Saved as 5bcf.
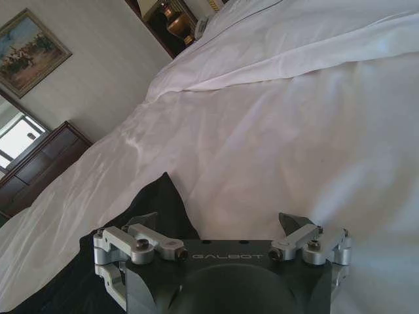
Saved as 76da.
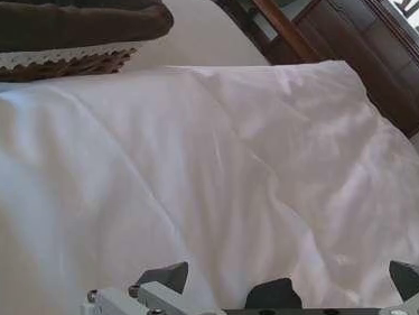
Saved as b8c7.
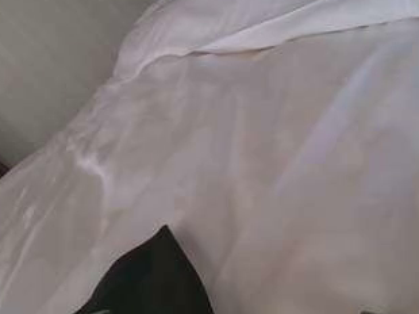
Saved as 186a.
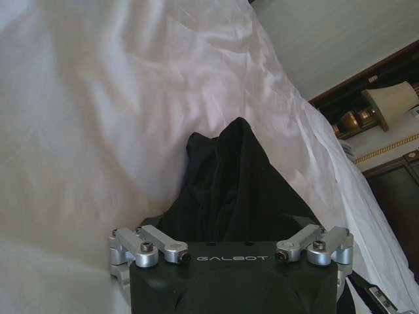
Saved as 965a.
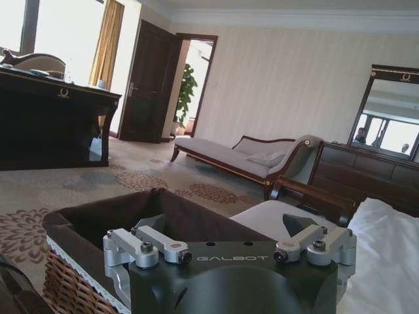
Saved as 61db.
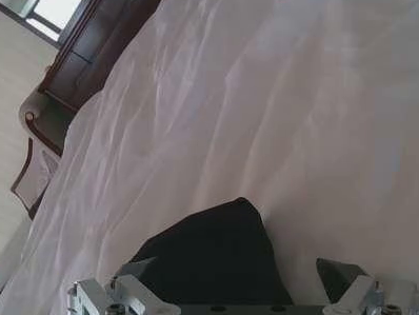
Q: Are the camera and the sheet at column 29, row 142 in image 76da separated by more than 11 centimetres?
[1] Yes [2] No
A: [1]
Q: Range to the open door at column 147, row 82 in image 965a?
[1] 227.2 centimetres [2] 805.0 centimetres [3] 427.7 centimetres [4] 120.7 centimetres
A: [3]
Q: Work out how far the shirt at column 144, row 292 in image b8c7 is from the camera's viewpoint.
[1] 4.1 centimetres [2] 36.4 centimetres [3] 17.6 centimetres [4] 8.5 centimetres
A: [2]
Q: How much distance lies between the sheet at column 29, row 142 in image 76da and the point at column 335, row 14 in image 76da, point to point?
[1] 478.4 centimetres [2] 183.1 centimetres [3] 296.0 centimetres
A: [3]
